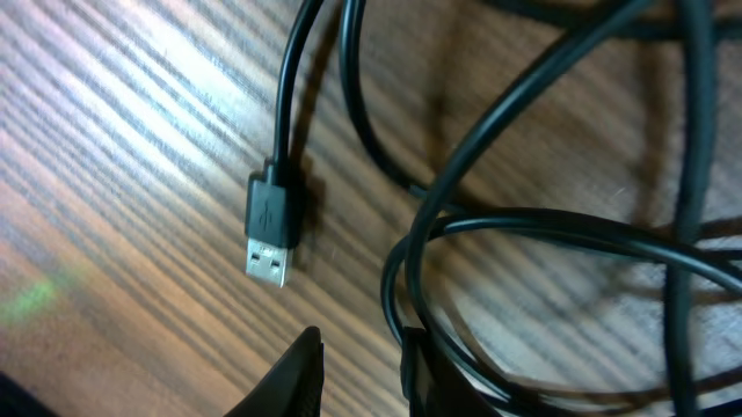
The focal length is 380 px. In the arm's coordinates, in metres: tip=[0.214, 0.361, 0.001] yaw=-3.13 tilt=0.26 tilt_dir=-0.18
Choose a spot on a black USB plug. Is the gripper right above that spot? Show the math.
Black USB plug: pixel (276, 191)
Going straight down, the gripper lands at: (378, 315)
Offset right in the image ~ -0.025 m
Offset up in the image ~ 0.036 m
Image right, in the arm's axes = (cos(yaw), sin(yaw)) = (cos(-3.13), sin(-3.13)) = (-1.000, -0.012)
Image up, in the arm's axes = (-sin(yaw), cos(yaw)) = (0.012, -1.000)
Move = offset right * image right + offset up * image up = -0.025 * (-1.000, -0.012) + 0.036 * (0.012, -1.000) = (0.025, -0.036) m
New position = tip + move = (0.214, 0.361) + (0.025, -0.036) = (0.239, 0.325) m
Length of the move = sqrt(0.025**2 + (-0.036)**2) = 0.044 m
Lined up (within 0.02 m)? 0.044 >= 0.02, so no
